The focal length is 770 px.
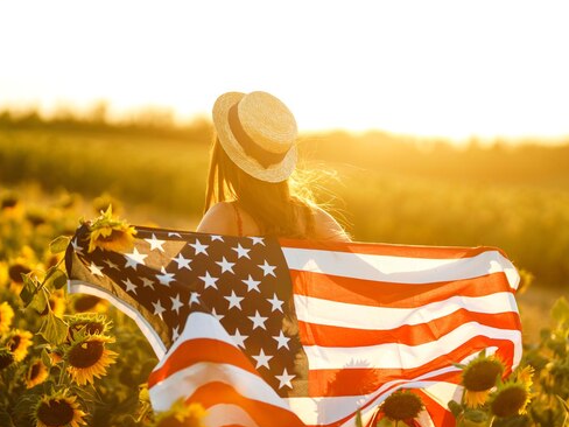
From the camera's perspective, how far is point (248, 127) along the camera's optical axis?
3552 mm

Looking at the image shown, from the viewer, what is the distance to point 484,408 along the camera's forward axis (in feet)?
10.2

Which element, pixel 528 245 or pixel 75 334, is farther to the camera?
pixel 528 245

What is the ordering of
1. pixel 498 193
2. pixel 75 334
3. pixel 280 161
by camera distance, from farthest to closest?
pixel 498 193, pixel 280 161, pixel 75 334

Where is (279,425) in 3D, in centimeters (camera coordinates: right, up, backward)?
(-2, -74, -267)

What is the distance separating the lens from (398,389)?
3.12 metres

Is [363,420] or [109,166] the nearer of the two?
[363,420]

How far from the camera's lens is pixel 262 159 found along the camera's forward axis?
3630mm

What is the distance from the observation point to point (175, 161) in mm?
21491

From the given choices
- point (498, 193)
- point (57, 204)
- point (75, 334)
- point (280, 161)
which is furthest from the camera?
point (498, 193)

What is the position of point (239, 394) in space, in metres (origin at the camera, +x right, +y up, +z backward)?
(-0.16, -0.63, -2.66)

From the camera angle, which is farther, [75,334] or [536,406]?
[536,406]

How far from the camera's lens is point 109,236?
302cm

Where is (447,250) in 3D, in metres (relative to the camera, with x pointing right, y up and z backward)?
(0.85, -0.19, -3.96)

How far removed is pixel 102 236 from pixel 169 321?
1.40 ft

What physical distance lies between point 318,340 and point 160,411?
106 cm

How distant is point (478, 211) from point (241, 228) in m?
11.0

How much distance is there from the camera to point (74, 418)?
295cm

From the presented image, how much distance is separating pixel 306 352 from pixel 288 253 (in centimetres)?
49

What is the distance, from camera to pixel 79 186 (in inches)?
815

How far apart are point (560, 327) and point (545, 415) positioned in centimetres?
68

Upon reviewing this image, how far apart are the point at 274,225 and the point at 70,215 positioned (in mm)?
3841

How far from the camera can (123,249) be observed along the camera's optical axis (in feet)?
10.0
